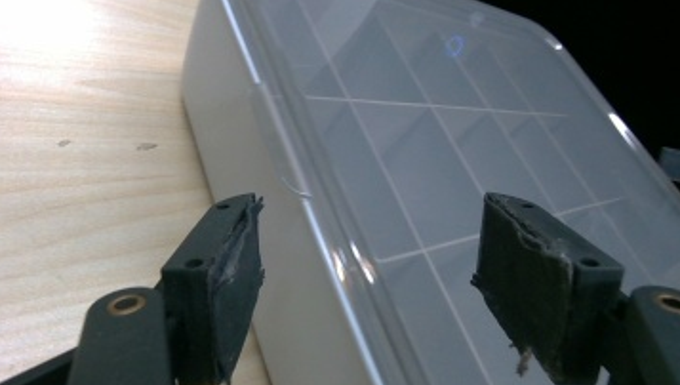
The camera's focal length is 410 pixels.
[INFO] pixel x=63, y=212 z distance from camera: 15.9 cm
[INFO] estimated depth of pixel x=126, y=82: 20.7 cm
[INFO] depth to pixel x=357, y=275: 11.3 cm
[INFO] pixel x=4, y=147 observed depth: 15.9 cm
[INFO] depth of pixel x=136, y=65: 21.6 cm
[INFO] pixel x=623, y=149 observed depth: 30.3 cm
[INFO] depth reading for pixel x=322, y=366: 12.4 cm
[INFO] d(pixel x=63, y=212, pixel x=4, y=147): 3.5 cm
